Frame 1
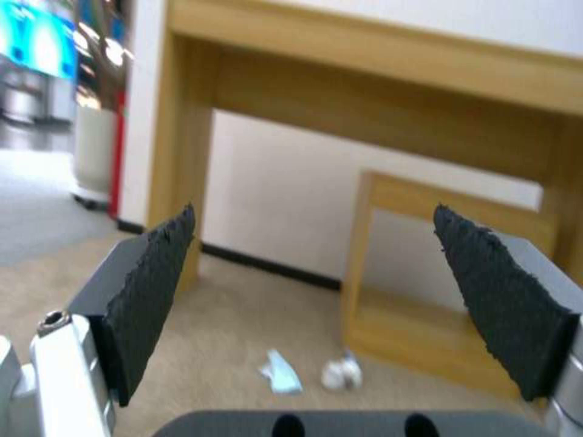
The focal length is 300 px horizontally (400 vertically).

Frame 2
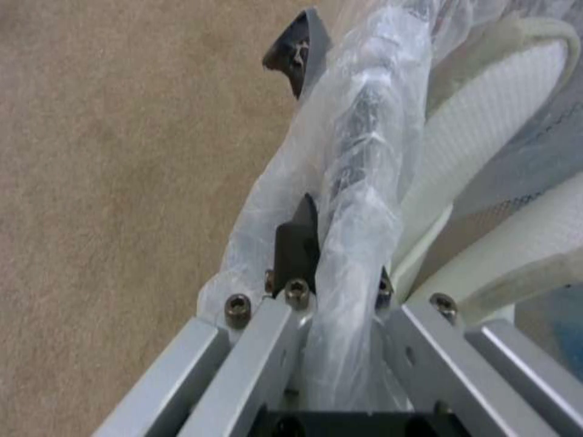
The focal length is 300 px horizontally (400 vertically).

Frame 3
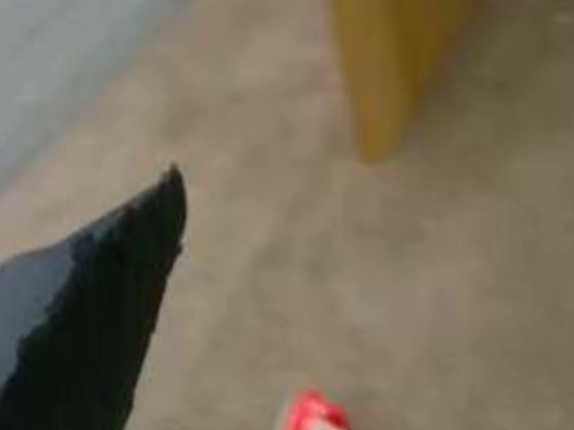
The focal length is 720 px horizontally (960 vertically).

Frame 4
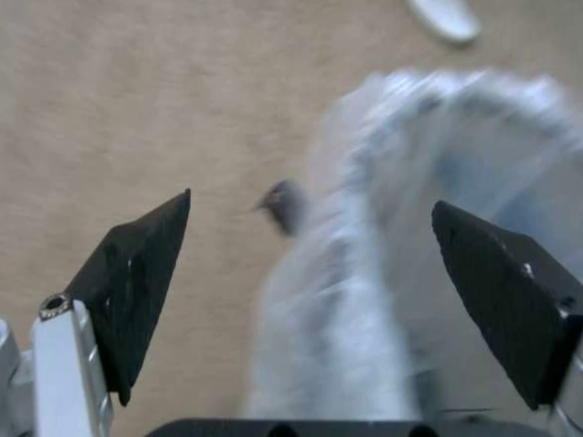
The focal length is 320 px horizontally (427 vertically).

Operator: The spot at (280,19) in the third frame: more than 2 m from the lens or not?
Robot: nope
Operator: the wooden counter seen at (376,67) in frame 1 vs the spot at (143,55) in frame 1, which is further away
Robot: the spot at (143,55) in frame 1
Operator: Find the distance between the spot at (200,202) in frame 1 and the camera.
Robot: 1.21 m
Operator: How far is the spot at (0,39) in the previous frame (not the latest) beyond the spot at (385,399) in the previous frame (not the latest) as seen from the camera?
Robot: 0.94 m
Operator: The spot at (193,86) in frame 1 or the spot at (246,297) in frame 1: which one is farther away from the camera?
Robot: the spot at (246,297) in frame 1
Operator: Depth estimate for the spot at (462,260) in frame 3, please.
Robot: 0.70 m
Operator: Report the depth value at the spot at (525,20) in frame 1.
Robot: 1.27 m
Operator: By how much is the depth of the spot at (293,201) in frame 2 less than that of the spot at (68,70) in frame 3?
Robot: 1.20 m
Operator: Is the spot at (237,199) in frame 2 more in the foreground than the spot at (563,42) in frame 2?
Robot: nope
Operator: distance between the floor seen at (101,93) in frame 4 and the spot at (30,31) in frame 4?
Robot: 0.19 m
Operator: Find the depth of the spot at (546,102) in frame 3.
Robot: 0.82 m
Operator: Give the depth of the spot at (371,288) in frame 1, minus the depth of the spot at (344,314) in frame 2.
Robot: 1.24 m
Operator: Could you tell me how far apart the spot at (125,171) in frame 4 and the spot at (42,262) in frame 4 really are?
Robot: 0.14 m
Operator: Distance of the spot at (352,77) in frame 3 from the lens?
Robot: 0.82 m
